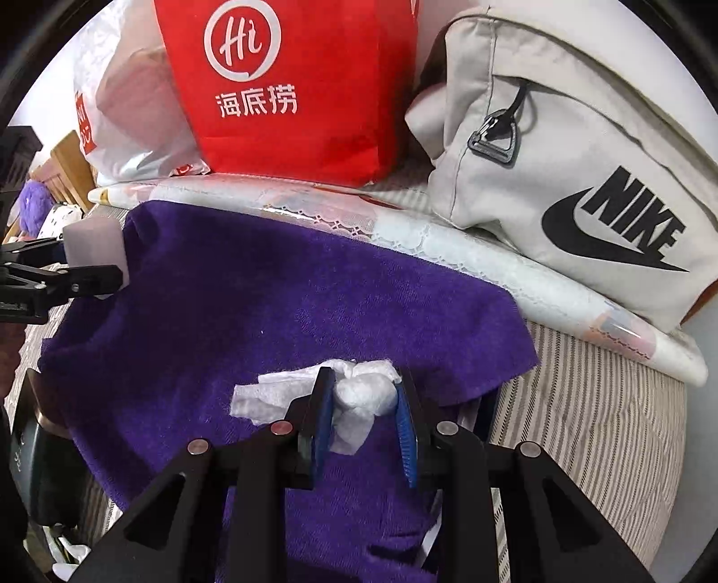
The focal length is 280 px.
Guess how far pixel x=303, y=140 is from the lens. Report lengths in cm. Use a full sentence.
Pixel x=303, y=140 lies at roughly 20.2 cm from the camera.

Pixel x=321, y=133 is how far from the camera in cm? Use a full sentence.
The scene depth at pixel x=321, y=133 is 19.3 cm.

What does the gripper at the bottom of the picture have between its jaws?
It has a crumpled piece of white tissue or soft cloth between its jaws.

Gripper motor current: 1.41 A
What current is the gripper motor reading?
1.41 A

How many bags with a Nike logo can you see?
Just one

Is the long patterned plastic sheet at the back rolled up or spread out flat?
Rolled up

